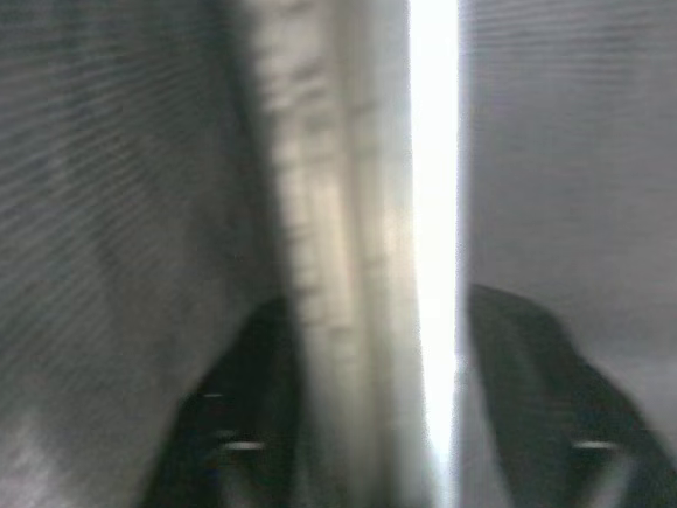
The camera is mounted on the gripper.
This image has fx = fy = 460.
**Question:** How far off is the spot at (235, 381) from the spot at (250, 493)? Report lengths in inches.
**Answer:** 0.6 inches

**Question:** Find out if the spot at (316, 399) is farther than 6 inches from the camera
True or false?
**Answer:** false

**Question:** Depth reading at the spot at (602, 394)? Report lengths in inches.
**Answer:** 2.5 inches

**Question:** Tell me the distance from the viewpoint to the spot at (235, 381). Report lengths in inches.
**Answer:** 2.7 inches

**Question:** Looking at this photo, what's the depth of the spot at (250, 493)? Report lengths in inches.
**Answer:** 2.4 inches

**Question:** How far does the spot at (242, 402) lie from the point of view of this shot? Report lengths in inches.
**Answer:** 2.6 inches

**Question:** what is distance of the spot at (196, 438) to the camera
Report lengths in inches.
**Answer:** 2.5 inches

